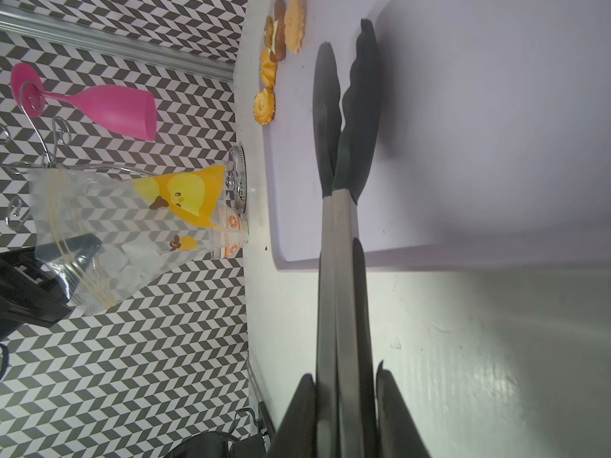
- Need depth of the resealable bag at pixel column 125, row 222 from the camera.
(A) 6 inches (B) 13 inches
- B
- depth check: pixel column 113, row 140 beyond pixel column 451, row 289?
(A) Yes (B) No
- A
- depth of pixel column 165, row 420
(A) 16 inches (B) 46 inches (C) 79 inches (D) 27 inches
- D
- Looking at this photo, what's the depth of pixel column 142, row 58?
(A) 12 inches (B) 26 inches (C) 54 inches
- B
- What distance separates pixel column 156, row 432 from the camera?
(A) 18 inches (B) 27 inches (C) 12 inches
- B
- What's the camera depth reading for pixel column 427, row 250?
(A) 4 inches (B) 9 inches
- A
- From where this photo was taken, how far away is pixel column 504, row 168?
(A) 6 inches (B) 3 inches
- B
